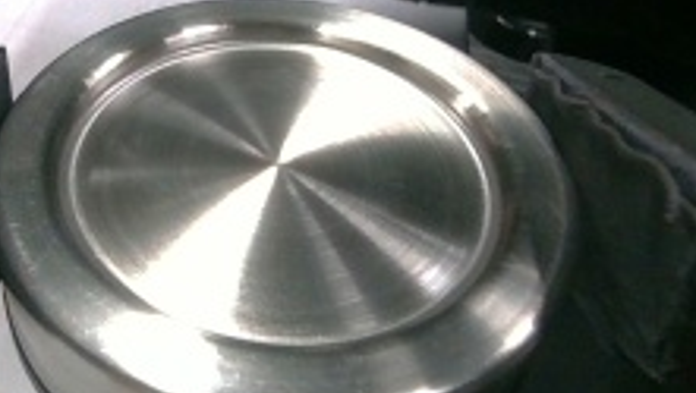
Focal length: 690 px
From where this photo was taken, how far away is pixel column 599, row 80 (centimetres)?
10.2 cm
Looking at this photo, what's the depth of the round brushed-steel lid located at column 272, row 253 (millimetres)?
82 mm
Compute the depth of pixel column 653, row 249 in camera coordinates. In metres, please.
0.090 m
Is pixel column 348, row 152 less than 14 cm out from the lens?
Yes
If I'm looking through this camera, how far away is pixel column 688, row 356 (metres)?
0.090 m
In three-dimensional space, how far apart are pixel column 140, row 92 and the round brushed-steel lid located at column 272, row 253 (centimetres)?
3.3 cm
